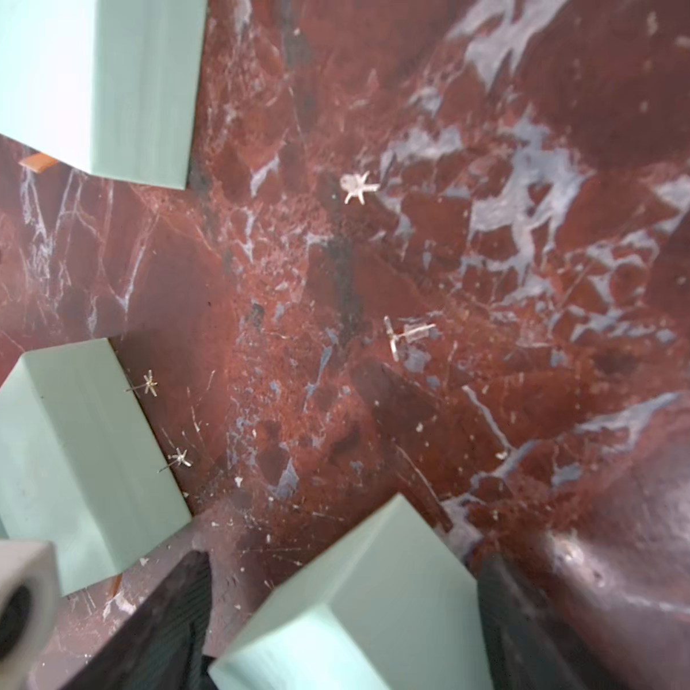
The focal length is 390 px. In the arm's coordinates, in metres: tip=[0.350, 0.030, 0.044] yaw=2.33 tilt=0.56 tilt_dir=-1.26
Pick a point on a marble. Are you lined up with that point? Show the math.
Marble: at (630, 219)
Going straight down, the gripper lands at: (342, 568)
Error right in the image ≈ 0.050 m
Error up in the image ≈ 0.078 m
Image right, in the arm's axes = (cos(yaw), sin(yaw)) = (cos(2.33), sin(2.33)) = (-0.688, 0.725)
Image up, in the arm's axes = (-sin(yaw), cos(yaw)) = (-0.725, -0.688)
Move = error right × image right + error up × image up = 0.050 × (-0.688, 0.725) + 0.078 × (-0.725, -0.688) = (-0.091, -0.017) m
New position = tip + move = (0.350, 0.030) + (-0.091, -0.017) = (0.259, 0.013) m
Distance to move = √((-0.091)² + (-0.017)²) = 0.093 m
Lined up (within 0.02 m)? 0.093 ≥ 0.02, so no
